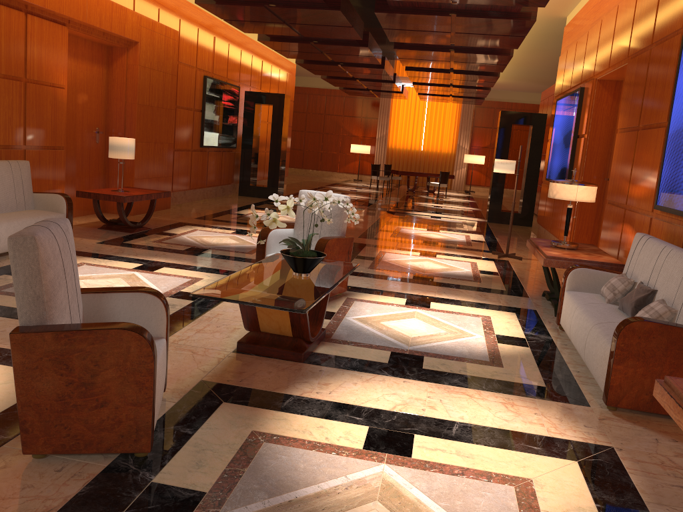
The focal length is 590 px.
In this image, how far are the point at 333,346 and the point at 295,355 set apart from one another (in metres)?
0.44

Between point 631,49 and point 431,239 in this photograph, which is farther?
point 431,239

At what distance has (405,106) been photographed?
24.6m

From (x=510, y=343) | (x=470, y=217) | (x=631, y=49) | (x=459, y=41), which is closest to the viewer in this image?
(x=510, y=343)

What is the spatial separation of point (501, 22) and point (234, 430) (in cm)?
698

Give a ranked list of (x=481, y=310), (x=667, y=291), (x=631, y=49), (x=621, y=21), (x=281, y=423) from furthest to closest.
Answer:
(x=621, y=21) > (x=631, y=49) > (x=481, y=310) > (x=667, y=291) > (x=281, y=423)

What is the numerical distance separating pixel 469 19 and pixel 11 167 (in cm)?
604

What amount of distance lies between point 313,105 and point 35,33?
18642 mm

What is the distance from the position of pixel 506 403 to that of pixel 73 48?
7.80 m

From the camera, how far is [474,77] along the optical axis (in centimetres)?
1396

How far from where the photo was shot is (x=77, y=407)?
97.3 inches

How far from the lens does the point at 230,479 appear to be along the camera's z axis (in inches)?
98.3

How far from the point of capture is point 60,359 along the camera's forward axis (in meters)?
2.43

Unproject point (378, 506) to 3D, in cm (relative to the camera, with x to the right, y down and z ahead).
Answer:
(15, 111, 240)

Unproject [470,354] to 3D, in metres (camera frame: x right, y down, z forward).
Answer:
(0.95, 0.90, 4.35)

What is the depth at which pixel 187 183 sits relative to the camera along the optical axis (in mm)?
11822

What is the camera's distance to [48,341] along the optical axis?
2409 millimetres

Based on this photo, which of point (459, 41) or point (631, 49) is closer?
point (631, 49)

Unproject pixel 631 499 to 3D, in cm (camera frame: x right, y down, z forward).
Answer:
(129, 118, 262)

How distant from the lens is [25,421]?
96.1 inches

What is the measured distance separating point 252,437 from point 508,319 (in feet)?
10.5

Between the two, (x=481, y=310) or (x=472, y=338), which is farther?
(x=481, y=310)

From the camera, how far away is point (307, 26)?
9568 mm
